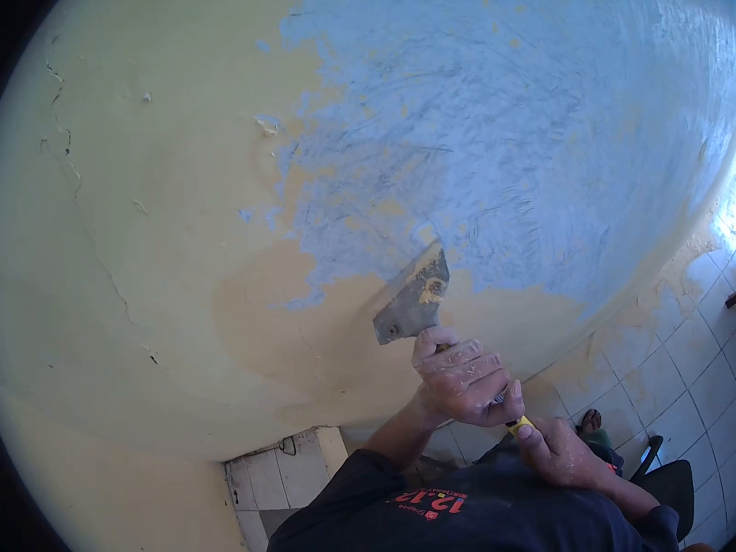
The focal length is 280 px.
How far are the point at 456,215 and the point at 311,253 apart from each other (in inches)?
4.64

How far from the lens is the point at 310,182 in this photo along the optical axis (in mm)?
165

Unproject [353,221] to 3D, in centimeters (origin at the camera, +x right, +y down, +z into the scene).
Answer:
(-1.1, -3.8, 19.6)

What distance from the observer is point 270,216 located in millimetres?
175

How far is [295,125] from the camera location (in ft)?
0.444

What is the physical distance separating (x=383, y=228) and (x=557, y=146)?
0.169 metres

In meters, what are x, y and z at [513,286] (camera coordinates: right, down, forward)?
(0.194, 0.015, 0.344)

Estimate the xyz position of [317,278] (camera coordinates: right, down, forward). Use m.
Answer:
(-0.041, 0.002, 0.230)

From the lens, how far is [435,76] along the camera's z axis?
0.128 meters

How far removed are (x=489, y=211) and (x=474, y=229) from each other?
2.1 centimetres

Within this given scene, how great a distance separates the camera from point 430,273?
0.780 ft

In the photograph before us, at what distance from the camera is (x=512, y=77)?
0.134 metres

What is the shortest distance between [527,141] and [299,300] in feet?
0.763

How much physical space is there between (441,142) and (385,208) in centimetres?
6.1

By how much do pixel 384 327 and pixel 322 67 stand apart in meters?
0.220

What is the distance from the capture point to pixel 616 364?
0.949 meters

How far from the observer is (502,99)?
0.146 metres

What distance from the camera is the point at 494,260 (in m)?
0.285

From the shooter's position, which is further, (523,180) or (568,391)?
(568,391)

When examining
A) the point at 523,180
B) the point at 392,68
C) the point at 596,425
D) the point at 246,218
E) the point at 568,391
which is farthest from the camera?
the point at 568,391

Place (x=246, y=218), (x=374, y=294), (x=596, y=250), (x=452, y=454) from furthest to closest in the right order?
(x=452, y=454)
(x=596, y=250)
(x=374, y=294)
(x=246, y=218)

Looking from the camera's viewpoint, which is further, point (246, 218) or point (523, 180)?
point (523, 180)
